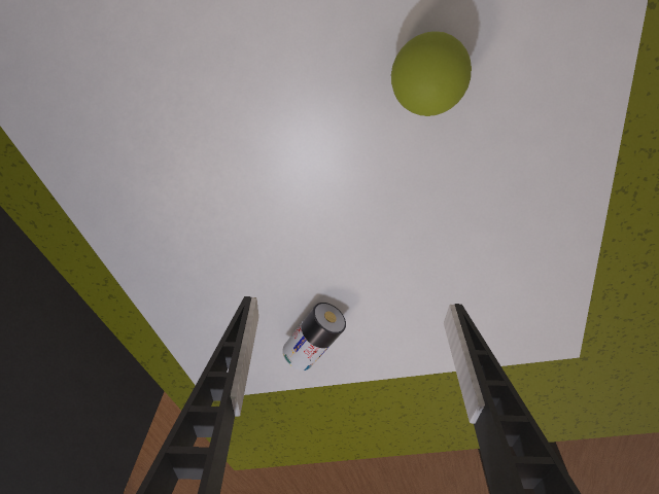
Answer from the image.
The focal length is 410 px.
Q1. At what distance from the camera does the battery at (314,336) appear (millimeters)? A rough figure will do.
A1. 346 mm

Q2. camera to the ball at (430,73) distance pls
Answer in millimeters. A rough figure will do.
A2. 204 mm

Q3. the depth at the surface at (157,317) (millimeters)? A rough figure will do.
A3. 386 mm

Q4. Tell me which of the surface at (428,491) and the surface at (31,289) is more distant from the lens.
A4. The surface at (428,491)

Q5. How distant is the battery at (314,336) from the ball at (430,73) (millimeters)? A rough figure will do.
A5. 225 mm

Q6. Am I right that the surface at (191,155) is closer to the camera than the surface at (511,40), or not? True or false?
A6. False

